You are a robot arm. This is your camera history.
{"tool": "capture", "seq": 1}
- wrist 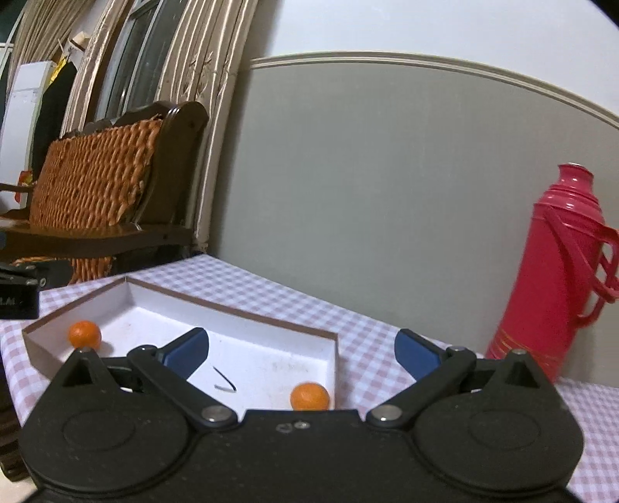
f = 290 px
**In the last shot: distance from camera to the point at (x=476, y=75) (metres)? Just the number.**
0.413

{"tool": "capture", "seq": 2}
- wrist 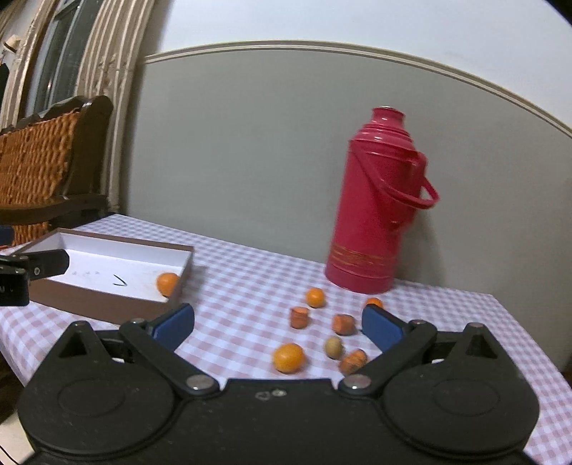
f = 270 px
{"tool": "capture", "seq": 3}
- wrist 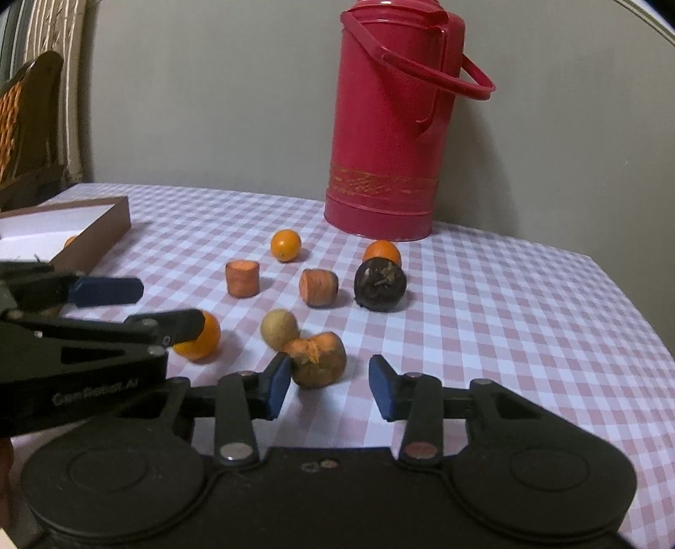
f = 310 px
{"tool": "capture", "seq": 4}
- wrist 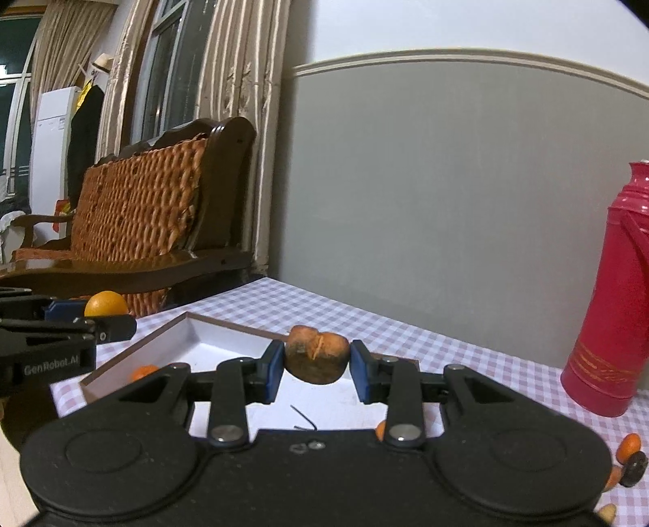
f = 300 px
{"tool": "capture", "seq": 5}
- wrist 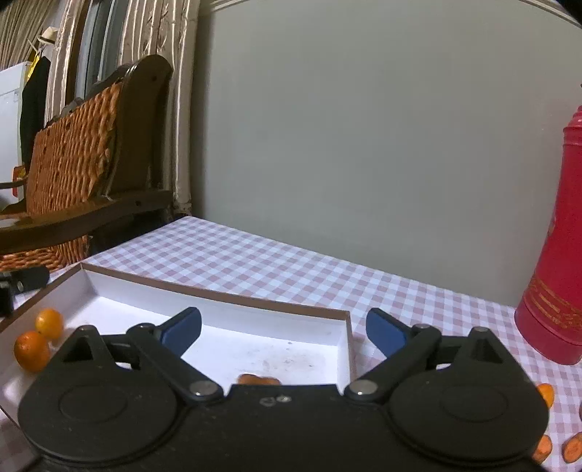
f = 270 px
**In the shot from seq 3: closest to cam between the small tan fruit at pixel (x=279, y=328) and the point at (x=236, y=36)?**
small tan fruit at pixel (x=279, y=328)

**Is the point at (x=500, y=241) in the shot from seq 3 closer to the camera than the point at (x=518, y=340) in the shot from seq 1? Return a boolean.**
false

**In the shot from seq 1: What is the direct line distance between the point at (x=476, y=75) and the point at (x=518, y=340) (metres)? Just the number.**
0.503

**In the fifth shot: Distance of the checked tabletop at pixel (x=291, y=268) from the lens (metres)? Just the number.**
0.414

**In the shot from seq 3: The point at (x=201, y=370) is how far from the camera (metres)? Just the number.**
0.182

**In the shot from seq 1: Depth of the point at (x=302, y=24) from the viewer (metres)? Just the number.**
0.592

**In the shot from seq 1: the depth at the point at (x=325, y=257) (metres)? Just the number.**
0.630

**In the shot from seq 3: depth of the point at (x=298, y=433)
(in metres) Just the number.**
0.152

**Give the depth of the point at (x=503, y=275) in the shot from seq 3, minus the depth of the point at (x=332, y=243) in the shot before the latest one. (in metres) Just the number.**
-0.359

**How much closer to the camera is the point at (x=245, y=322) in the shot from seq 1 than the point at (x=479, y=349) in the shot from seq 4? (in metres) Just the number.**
0.093

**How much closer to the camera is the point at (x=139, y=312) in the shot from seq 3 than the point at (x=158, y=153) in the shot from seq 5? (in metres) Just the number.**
0.350

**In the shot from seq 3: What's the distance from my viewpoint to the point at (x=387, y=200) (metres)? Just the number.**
0.358

